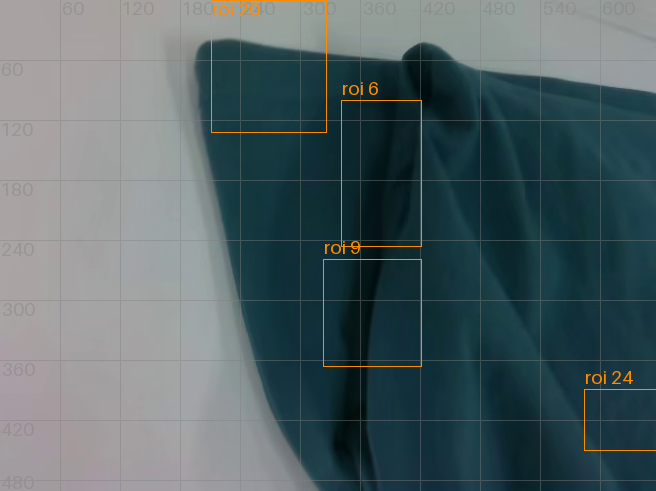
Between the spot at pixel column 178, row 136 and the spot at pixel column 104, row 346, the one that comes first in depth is the spot at pixel column 104, row 346.
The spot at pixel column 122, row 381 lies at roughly 189 mm from the camera.
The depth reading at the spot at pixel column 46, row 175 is 203 mm.
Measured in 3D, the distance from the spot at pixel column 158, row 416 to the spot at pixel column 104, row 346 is 27 mm.
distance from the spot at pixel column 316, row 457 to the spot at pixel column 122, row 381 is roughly 65 mm
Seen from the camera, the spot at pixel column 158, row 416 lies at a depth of 189 mm.
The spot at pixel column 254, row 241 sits 221 mm from the camera.
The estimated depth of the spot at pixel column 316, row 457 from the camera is 201 mm.
